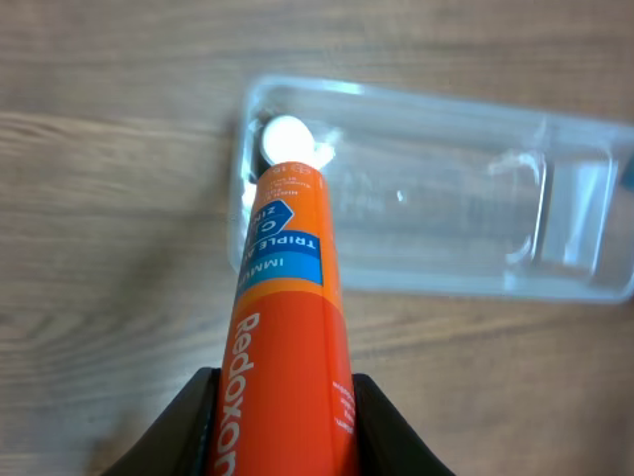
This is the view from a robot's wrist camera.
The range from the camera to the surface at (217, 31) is 0.347 m.
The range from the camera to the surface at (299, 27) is 0.365 m.
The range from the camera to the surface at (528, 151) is 0.435 m.
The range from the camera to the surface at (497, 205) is 0.432 m.
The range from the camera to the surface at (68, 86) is 0.322 m.
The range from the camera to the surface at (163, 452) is 0.058 m.
